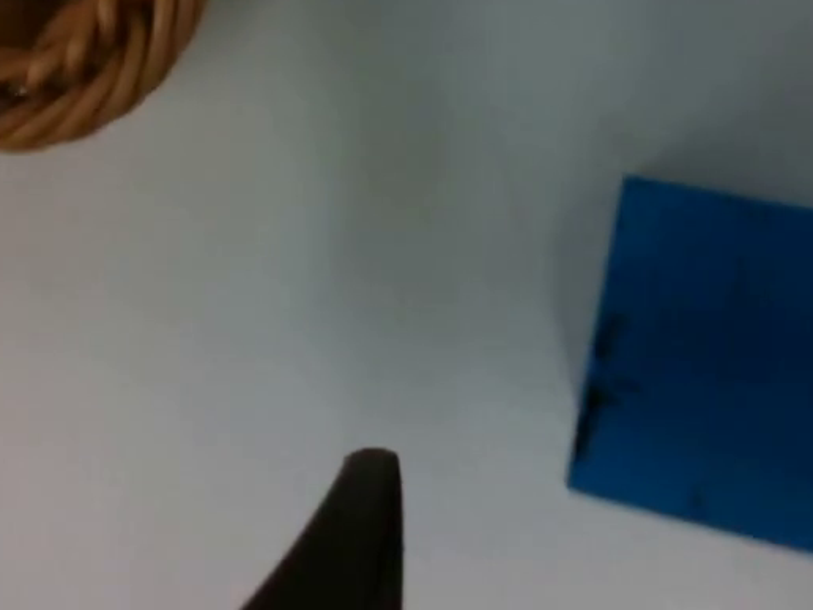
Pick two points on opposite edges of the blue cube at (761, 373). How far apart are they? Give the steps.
Actual size ≈ 5.0 cm
Edge pixels: (731, 532), (794, 207)
Size in the image = sqrt((794 - 731)^2 + (532 - 207)^2) = 331 px
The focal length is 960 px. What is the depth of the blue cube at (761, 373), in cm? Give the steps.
Depth = focal length * actual size / size in the image = 960 * 5.0 / 331 = 14.5 cm
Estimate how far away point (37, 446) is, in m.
0.225
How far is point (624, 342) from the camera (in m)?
0.148
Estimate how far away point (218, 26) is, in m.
0.211
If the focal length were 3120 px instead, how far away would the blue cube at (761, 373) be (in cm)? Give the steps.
Depth = focal length * actual size / size in the image = 3120 * 5.0 / 331 = 47.1 cm
